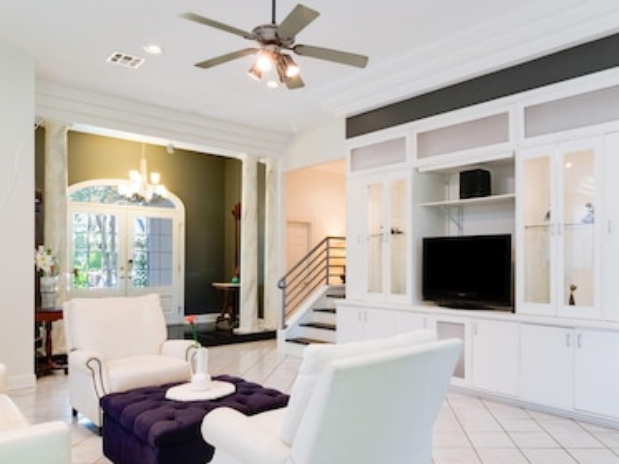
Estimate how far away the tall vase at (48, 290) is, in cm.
580.9
